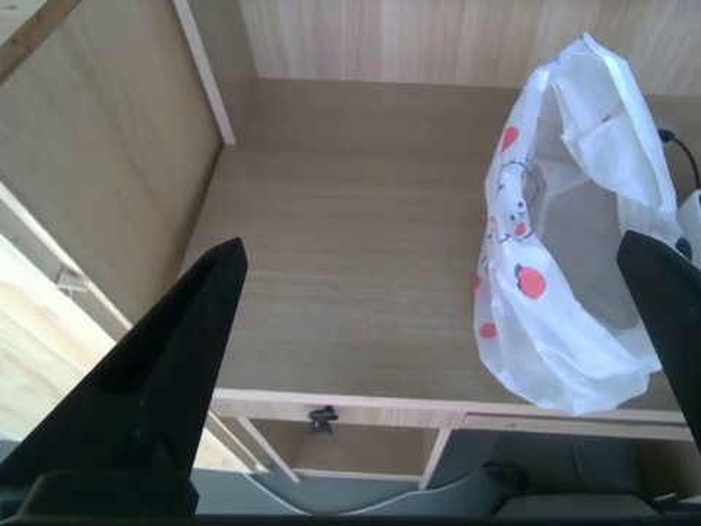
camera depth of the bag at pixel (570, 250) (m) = 0.53
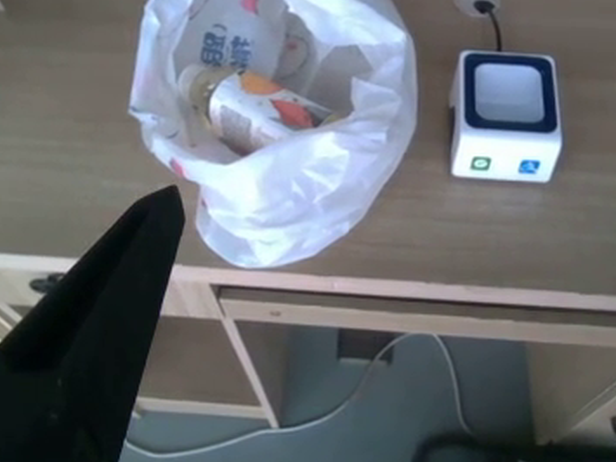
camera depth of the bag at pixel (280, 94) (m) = 0.54
